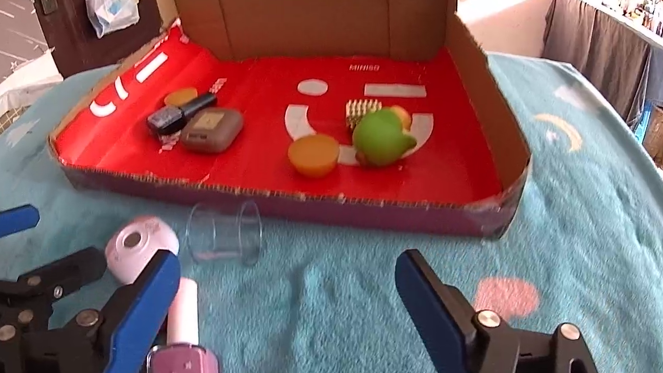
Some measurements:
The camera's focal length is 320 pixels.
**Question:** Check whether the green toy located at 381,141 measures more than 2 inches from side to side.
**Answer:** No

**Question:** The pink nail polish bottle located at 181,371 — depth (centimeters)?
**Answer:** About 12.6 centimeters

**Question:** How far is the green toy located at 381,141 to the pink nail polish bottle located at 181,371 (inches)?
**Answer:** About 7.4 inches

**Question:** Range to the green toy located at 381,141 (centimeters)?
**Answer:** About 21.7 centimeters

